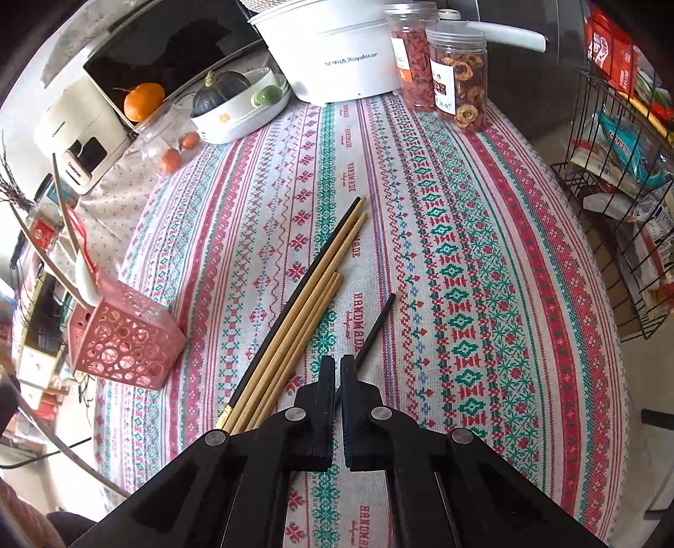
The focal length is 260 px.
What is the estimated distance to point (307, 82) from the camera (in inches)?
10.28

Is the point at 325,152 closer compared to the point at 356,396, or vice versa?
the point at 356,396

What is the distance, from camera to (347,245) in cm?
19.4

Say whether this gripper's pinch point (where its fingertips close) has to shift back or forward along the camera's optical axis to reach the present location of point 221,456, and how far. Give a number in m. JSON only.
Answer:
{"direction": "back", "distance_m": 0.072}

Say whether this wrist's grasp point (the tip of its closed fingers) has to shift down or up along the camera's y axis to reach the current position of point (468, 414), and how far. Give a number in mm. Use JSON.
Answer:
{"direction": "down", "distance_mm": 32}

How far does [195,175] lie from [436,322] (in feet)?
1.293

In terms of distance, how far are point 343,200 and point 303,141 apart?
128mm

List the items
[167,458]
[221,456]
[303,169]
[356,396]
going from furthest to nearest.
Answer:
[303,169] → [167,458] → [356,396] → [221,456]

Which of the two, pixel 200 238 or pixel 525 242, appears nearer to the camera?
pixel 525 242

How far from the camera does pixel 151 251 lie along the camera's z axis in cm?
28.7

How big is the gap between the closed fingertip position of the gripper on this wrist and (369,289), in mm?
67

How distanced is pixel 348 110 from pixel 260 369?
0.324 meters

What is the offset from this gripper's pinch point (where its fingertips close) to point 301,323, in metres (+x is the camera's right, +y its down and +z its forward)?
(-0.026, -0.018, 0.044)

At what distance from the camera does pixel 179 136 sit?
359 millimetres

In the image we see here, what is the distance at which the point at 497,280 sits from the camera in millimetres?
151

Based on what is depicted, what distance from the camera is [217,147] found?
1.148 ft

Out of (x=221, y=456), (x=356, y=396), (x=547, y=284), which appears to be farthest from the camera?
(x=547, y=284)

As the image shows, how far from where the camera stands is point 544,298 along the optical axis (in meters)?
0.134

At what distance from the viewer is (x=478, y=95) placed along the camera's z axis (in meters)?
0.169

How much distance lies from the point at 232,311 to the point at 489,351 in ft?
0.640

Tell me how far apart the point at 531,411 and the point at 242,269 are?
24.7 centimetres

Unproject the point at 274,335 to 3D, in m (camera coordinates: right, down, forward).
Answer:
(-0.045, 0.027, 0.173)

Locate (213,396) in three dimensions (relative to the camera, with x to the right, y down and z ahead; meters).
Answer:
(-0.101, 0.081, 0.180)

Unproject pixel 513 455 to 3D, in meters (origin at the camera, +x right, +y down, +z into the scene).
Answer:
(0.101, 0.092, 0.103)

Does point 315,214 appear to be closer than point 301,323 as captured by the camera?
No

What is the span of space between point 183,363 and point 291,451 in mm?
188

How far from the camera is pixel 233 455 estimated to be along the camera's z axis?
0.063 meters
